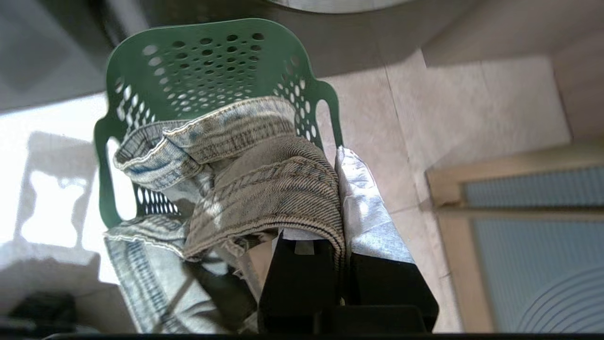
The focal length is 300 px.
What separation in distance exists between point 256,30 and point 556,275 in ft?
2.236

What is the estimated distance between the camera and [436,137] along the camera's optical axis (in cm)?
88.3

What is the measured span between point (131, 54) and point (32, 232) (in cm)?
45.3

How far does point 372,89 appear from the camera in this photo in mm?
843

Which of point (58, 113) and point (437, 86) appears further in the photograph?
point (437, 86)

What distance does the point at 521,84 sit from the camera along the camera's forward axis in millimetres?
989

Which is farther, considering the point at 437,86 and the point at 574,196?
the point at 437,86

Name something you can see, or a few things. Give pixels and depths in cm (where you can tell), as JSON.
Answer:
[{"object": "grey-beige striped garment", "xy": [246, 174]}, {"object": "green laundry basket", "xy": [207, 56], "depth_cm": 47.8}]

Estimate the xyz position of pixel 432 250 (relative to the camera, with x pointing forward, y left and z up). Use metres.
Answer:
(0.806, -0.342, -0.210)

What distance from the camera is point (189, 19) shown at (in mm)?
438

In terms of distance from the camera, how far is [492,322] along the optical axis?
719 mm

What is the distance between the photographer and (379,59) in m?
0.715

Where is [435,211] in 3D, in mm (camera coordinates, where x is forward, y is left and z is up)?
(811, -351, -109)

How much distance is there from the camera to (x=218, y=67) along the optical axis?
0.509 meters

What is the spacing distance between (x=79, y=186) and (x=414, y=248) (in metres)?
0.795

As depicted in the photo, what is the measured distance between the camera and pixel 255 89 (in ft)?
1.934

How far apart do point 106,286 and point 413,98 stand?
886 millimetres
